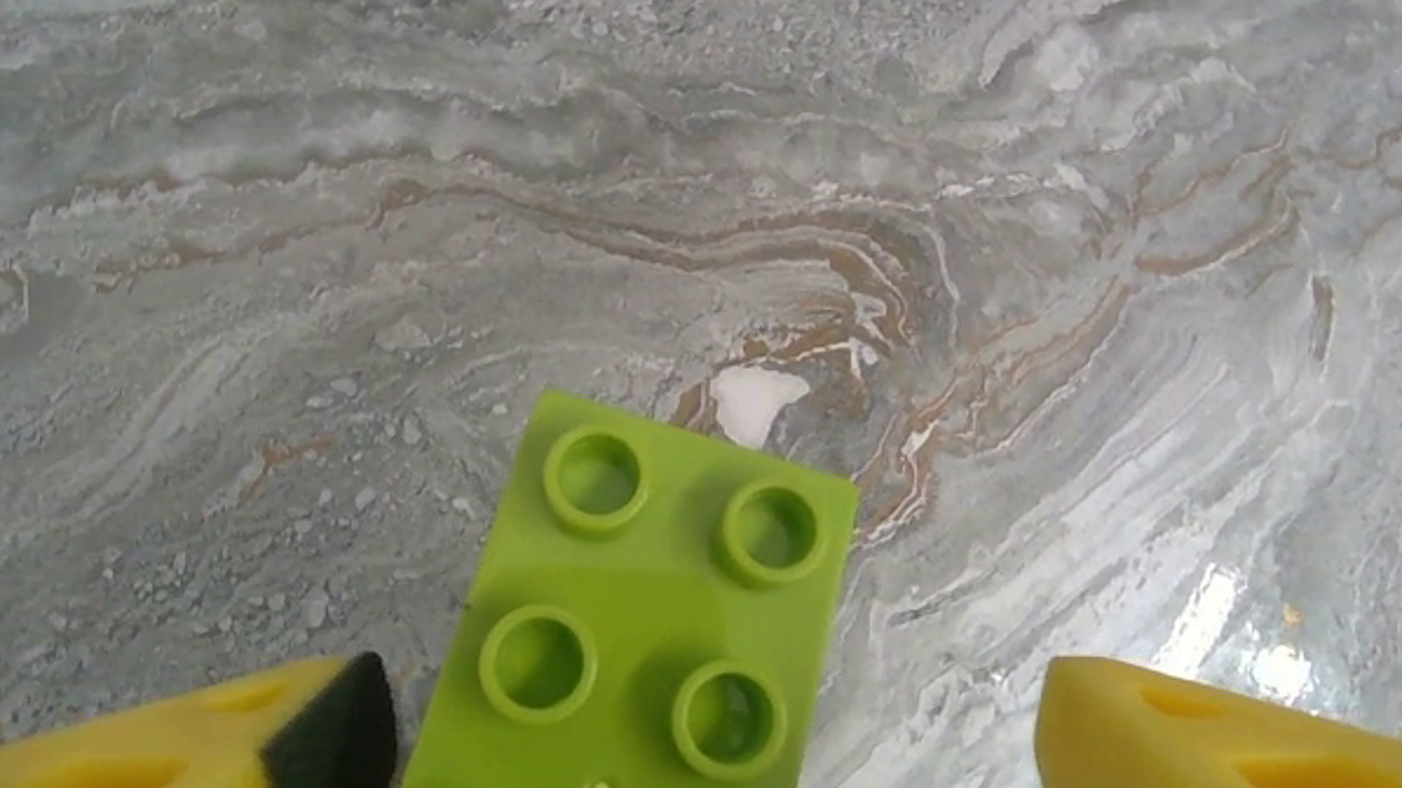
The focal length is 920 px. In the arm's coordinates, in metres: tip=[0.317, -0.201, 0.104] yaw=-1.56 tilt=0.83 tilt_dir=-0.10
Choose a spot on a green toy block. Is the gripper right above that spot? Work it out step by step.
Green toy block: at (603, 772)
Where the gripper would land: (709, 708)
Error right in the image ≈ -0.010 m
Error up in the image ≈ -0.005 m
Image right, in the arm's axes = (cos(yaw), sin(yaw)) = (cos(-1.56), sin(-1.56)) = (0.011, -1.000)
Image up, in the arm's axes = (-sin(yaw), cos(yaw)) = (1.000, 0.011)
Move = error right * image right + error up * image up = -0.010 * (0.011, -1.000) + (-0.005) * (1.000, 0.011) = (-0.005, 0.010) m
Goal = tip + move = (0.317, -0.201) + (-0.005, 0.010) = (0.312, -0.191) m
Distance to move = sqrt((-0.005)^2 + 0.010^2) = 0.011 m
Lined up (within 0.02 m)? 0.011 < 0.02, so yes
